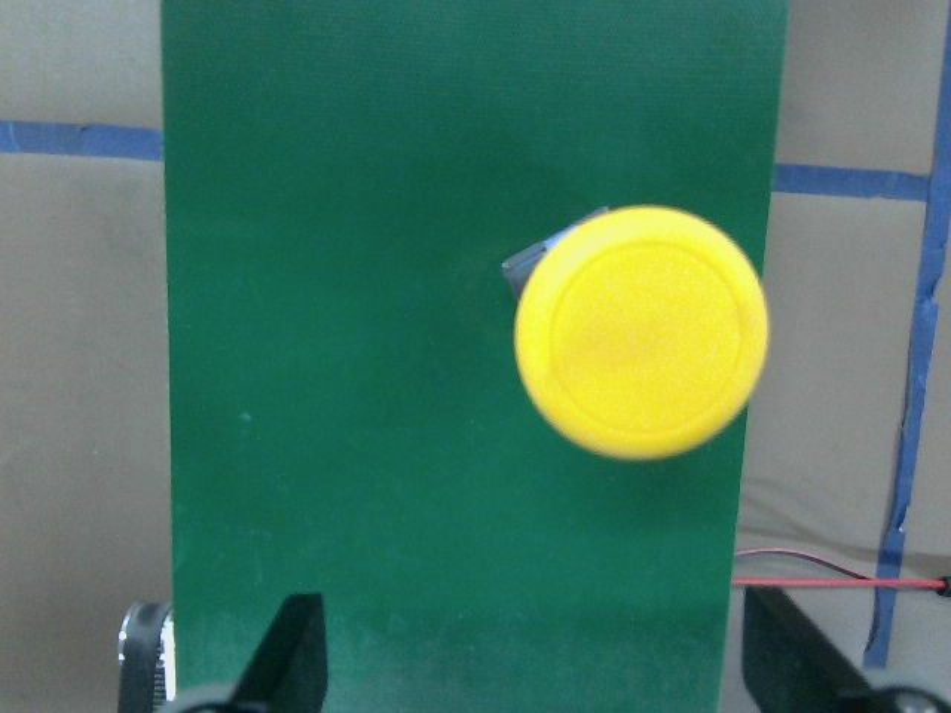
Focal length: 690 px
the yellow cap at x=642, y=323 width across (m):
0.05
